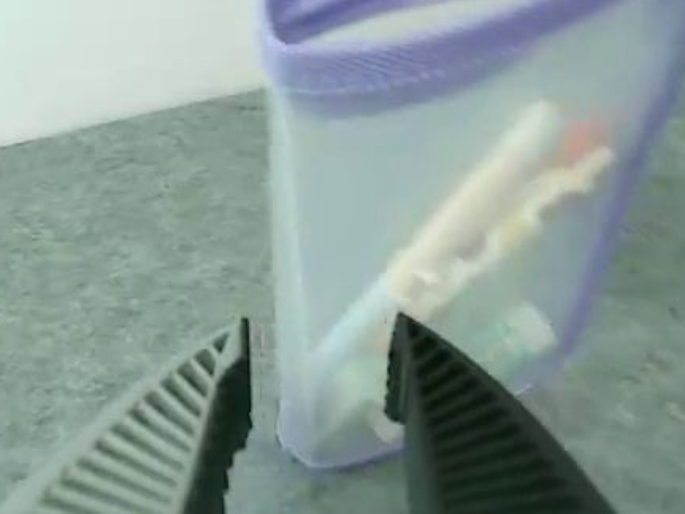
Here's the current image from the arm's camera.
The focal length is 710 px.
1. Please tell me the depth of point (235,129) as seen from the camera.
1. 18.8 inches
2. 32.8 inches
1.
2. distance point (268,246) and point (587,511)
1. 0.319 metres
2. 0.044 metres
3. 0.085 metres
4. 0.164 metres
1.
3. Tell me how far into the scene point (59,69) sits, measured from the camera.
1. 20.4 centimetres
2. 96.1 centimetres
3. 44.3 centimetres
3.
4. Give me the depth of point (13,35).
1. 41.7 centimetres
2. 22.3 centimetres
1.
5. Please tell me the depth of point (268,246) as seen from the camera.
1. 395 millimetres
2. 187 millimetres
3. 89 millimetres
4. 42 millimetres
1.
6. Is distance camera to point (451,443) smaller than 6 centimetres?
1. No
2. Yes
1.
